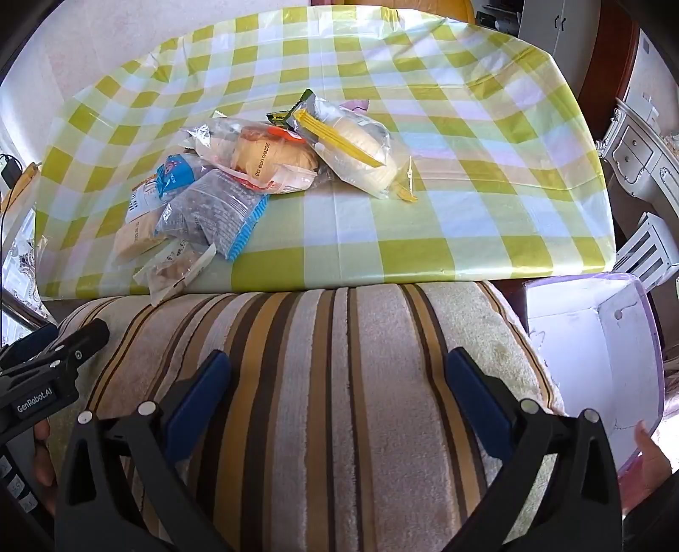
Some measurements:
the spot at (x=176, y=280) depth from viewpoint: 16 centimeters.
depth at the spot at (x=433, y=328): 13 centimeters.
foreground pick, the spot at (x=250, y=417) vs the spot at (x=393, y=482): The spot at (x=393, y=482).
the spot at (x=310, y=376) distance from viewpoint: 10 centimeters.
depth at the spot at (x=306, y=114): 17 centimeters.
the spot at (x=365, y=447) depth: 8 centimeters.
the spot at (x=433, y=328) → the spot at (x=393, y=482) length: 8 centimeters.
